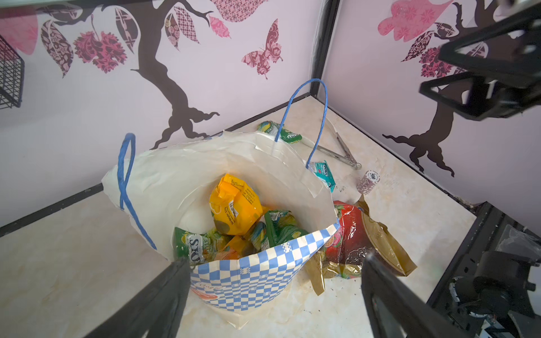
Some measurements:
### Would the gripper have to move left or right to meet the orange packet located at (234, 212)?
left

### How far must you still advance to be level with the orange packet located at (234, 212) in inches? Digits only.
10.7

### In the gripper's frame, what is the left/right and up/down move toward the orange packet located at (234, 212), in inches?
left 3.4, down 7.9

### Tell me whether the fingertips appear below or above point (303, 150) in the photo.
below

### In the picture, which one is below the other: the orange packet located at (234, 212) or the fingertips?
the fingertips

